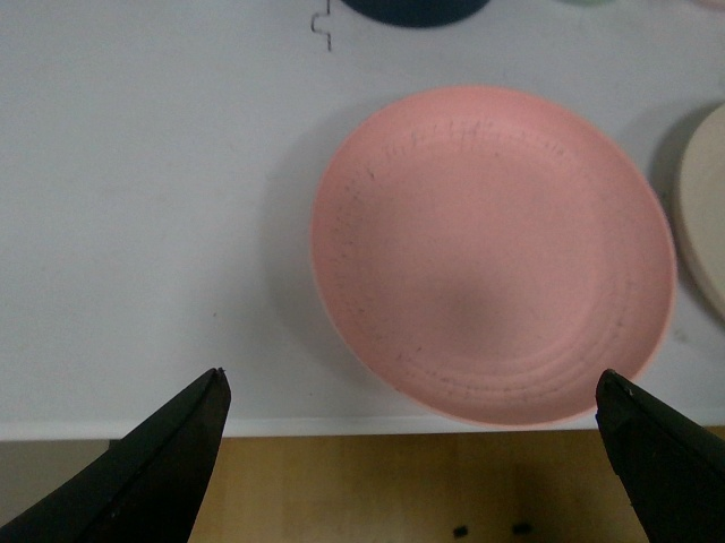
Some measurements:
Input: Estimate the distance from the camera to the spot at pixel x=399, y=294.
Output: 28.4 centimetres
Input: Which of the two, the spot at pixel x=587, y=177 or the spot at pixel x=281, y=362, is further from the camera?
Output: The spot at pixel x=587, y=177
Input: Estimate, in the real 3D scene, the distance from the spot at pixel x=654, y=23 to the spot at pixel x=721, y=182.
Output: 17.6 centimetres
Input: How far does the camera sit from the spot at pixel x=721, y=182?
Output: 31.4 centimetres
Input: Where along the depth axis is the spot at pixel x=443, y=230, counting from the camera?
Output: 30.1 centimetres
